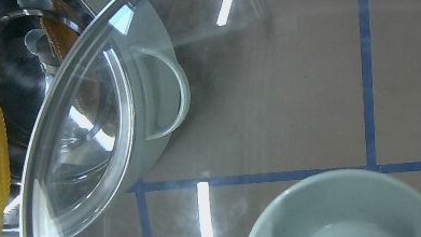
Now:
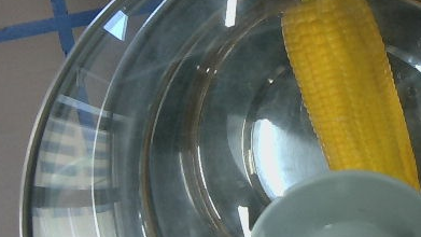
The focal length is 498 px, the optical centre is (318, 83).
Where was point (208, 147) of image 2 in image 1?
out of view
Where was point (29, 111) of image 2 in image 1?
out of view
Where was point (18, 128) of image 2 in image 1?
out of view
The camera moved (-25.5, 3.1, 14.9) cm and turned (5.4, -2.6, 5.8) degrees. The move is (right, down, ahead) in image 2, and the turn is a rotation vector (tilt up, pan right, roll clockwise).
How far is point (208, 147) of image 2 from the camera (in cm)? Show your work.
Match in image 1: out of view, so can't triangulate
Depth ~ 28.1 cm
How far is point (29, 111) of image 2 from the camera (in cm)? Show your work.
Match in image 1: out of view, so can't triangulate
Depth ~ 35.7 cm
